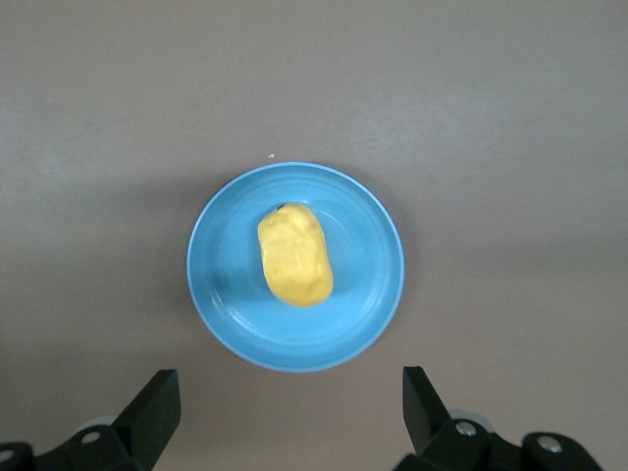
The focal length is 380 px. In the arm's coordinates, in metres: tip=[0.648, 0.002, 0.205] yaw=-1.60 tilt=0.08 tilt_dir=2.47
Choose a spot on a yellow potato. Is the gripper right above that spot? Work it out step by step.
Yellow potato: pixel (297, 270)
Where the gripper would land: (310, 274)
Gap right in the picture ≈ -0.011 m
Gap up in the picture ≈ 0.004 m
Picture right, in the arm's axes = (cos(yaw), sin(yaw)) = (cos(-1.60), sin(-1.60)) = (-0.029, -1.000)
Picture up, in the arm's axes = (-sin(yaw), cos(yaw)) = (1.000, -0.029)
Move = gap right × picture right + gap up × picture up = -0.011 × (-0.029, -1.000) + 0.004 × (1.000, -0.029) = (0.004, 0.011) m
Target = tip + move = (0.648, 0.002) + (0.004, 0.011) = (0.652, 0.013) m
Distance to move = √(0.004² + 0.011²) = 0.012 m
Lined up (within 0.02 m)? 0.012 < 0.02, so yes
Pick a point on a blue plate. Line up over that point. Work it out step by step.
Blue plate: pixel (278, 336)
Where the gripper would land: (310, 274)
Gap right in the picture ≈ -0.035 m
Gap up in the picture ≈ -0.072 m
Picture right, in the arm's axes = (cos(yaw), sin(yaw)) = (cos(-1.60), sin(-1.60)) = (-0.029, -1.000)
Picture up, in the arm's axes = (-sin(yaw), cos(yaw)) = (1.000, -0.029)
Move = gap right × picture right + gap up × picture up = -0.035 × (-0.029, -1.000) + (-0.072) × (1.000, -0.029) = (-0.071, 0.037) m
Target = tip + move = (0.648, 0.002) + (-0.071, 0.037) = (0.577, 0.039) m
Distance to move = √((-0.071)² + 0.037²) = 0.080 m
Lined up to begin with (within 0.02 m)? 0.080 ≥ 0.02, so no
